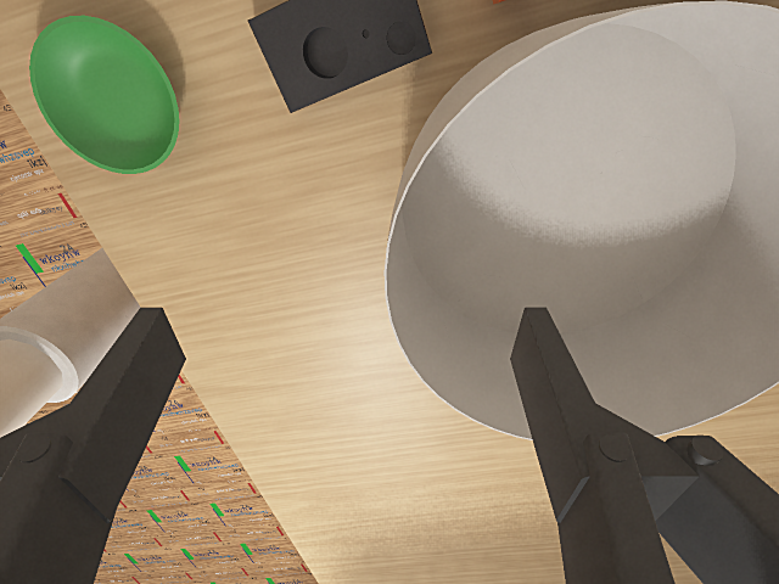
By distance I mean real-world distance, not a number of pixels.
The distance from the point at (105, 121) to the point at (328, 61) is 155 mm.
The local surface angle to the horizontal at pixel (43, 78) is 57°.
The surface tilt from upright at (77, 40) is 44°.
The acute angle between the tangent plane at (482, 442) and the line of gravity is 90°.
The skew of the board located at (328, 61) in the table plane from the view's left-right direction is 21°.
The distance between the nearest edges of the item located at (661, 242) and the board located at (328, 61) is 21 mm.
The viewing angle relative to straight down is 31°.
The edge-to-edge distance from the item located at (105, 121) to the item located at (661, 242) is 142 mm.
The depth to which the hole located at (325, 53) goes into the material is 12 mm.
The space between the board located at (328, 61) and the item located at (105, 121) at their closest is 58 mm.
